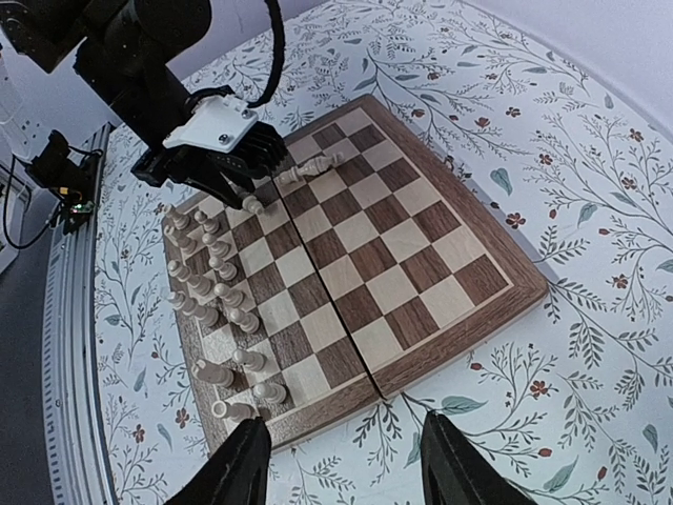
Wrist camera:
With respect to the gripper tips, the lateral displacement of the pale pawn near (x=232, y=297) is 3.5 inches to the left.
The gripper's remaining advance to be level with the pale pawn near (x=232, y=297) is 7.5 inches.
